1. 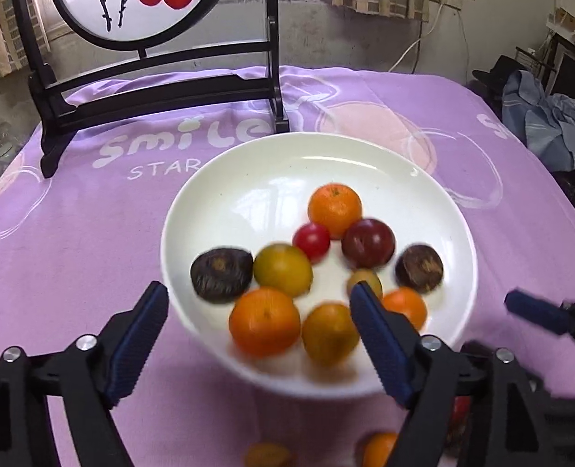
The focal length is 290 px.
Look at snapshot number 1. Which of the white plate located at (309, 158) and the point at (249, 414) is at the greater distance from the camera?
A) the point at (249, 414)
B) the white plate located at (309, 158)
B) the white plate located at (309, 158)
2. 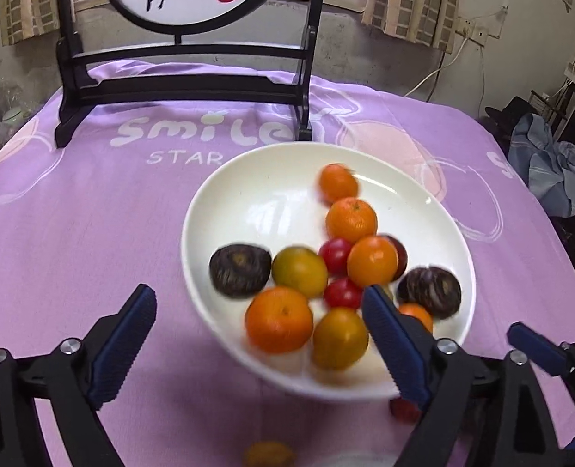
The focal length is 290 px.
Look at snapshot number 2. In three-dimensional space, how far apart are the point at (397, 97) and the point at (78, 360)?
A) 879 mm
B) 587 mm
B) 587 mm
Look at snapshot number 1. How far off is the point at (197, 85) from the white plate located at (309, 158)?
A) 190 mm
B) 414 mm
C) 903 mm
A) 190 mm
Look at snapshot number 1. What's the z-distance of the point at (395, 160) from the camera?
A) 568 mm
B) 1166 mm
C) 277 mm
C) 277 mm
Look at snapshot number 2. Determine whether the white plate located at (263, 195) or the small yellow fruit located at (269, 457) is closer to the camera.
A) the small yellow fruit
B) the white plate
A) the small yellow fruit
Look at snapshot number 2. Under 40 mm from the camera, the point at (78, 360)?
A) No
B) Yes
A) No
